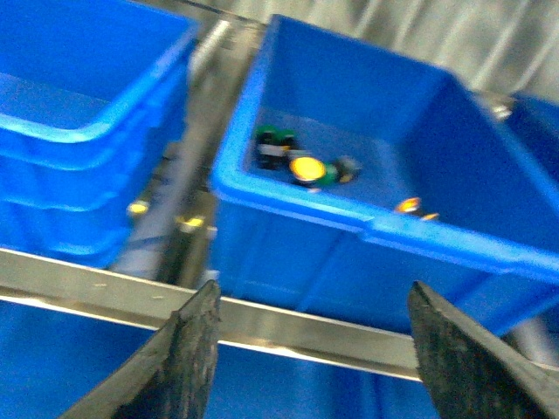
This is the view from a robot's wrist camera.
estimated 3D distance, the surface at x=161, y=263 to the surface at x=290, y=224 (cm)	16.9
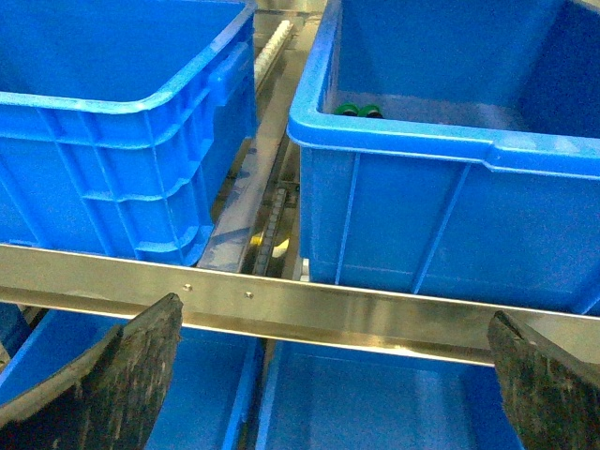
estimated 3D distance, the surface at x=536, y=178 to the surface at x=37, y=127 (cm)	32.2
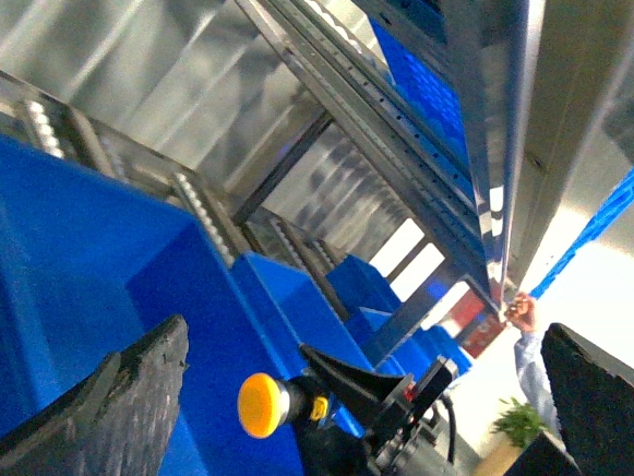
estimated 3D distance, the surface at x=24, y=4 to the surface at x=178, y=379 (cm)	105.6
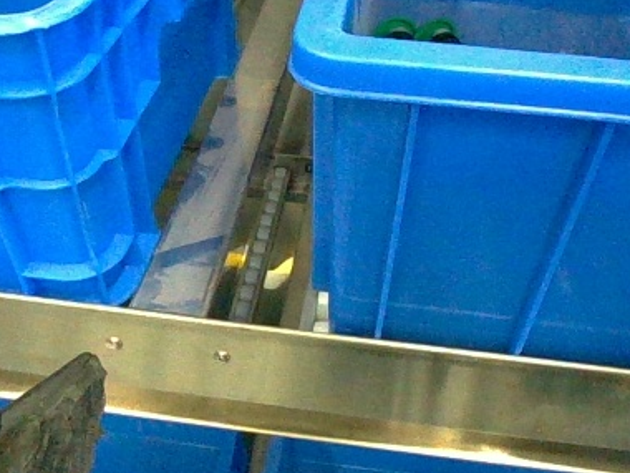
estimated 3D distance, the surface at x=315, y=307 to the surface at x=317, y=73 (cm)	15.5
